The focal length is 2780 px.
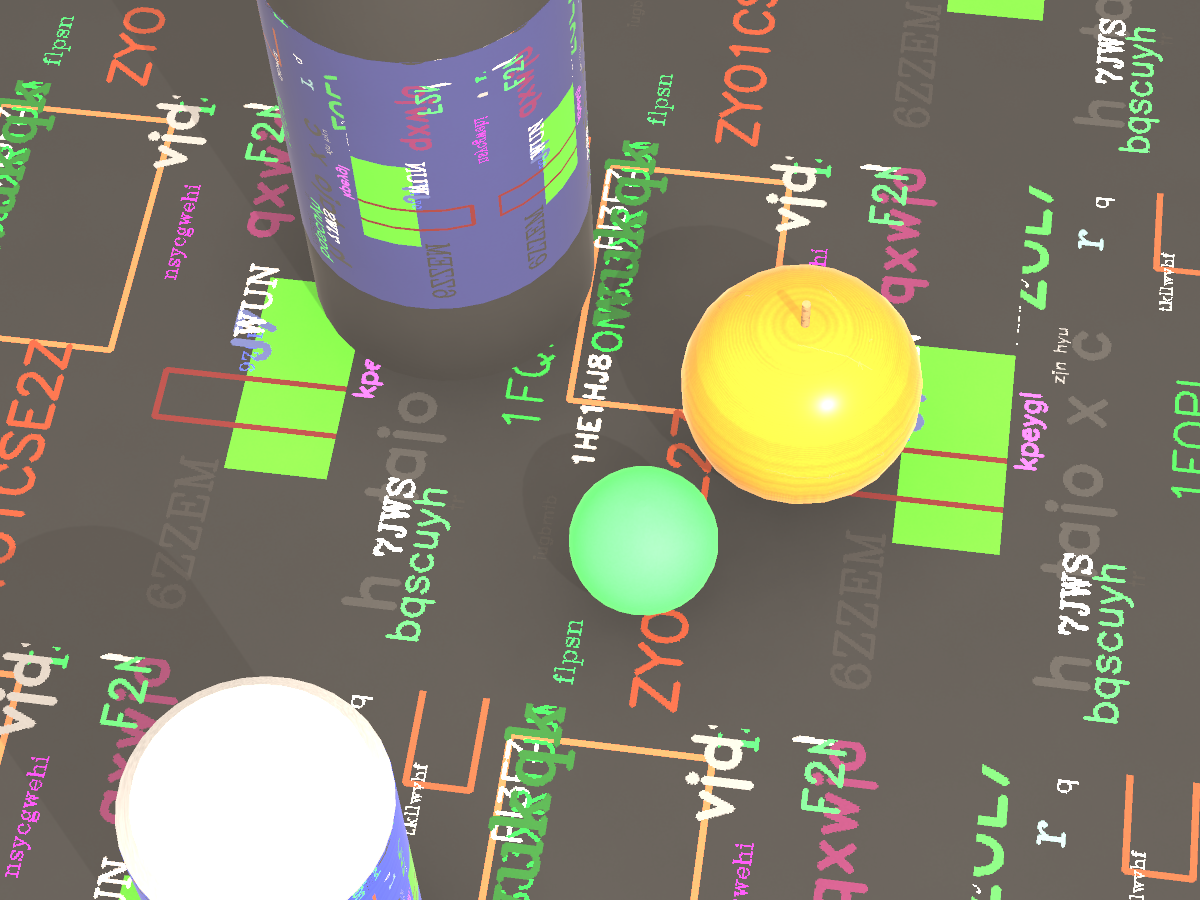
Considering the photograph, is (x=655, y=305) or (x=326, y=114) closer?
(x=326, y=114)

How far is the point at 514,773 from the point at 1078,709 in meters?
0.161

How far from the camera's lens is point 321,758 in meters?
0.654

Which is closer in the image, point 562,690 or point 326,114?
point 326,114

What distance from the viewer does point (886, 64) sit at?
0.907m

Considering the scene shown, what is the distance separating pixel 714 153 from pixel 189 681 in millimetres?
241

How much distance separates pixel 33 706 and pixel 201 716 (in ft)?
0.505

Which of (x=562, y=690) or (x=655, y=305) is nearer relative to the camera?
(x=562, y=690)

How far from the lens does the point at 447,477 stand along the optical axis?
83.3 cm

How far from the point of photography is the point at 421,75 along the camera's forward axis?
721 millimetres

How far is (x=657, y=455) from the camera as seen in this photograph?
0.835 meters

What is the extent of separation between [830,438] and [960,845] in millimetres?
118

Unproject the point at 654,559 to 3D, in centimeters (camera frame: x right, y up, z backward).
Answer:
(1.5, -3.0, -77.5)

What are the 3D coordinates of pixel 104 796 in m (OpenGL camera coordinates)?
(-0.139, -0.098, -0.783)

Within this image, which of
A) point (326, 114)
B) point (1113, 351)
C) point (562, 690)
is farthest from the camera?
point (1113, 351)

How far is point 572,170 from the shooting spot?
0.799 metres

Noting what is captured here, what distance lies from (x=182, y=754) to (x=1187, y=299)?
365 millimetres

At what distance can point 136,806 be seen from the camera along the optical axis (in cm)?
64.9

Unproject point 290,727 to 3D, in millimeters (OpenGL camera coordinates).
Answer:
(-73, -66, -658)

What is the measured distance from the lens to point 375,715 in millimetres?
794

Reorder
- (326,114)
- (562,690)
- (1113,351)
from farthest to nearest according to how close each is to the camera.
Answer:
1. (1113,351)
2. (562,690)
3. (326,114)

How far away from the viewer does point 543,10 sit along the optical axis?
72.6cm

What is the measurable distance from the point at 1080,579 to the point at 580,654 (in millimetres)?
147
